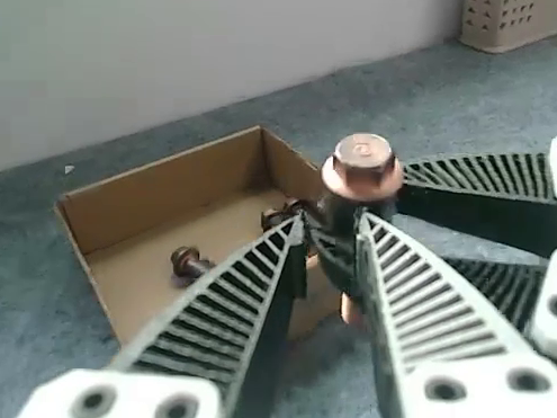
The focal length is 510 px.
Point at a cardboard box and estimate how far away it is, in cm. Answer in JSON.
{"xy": [201, 197], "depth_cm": 38.6}
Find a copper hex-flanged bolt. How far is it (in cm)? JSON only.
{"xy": [364, 171], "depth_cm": 12.5}
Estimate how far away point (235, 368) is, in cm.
8.3
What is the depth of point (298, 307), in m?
0.280
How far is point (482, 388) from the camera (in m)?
0.072
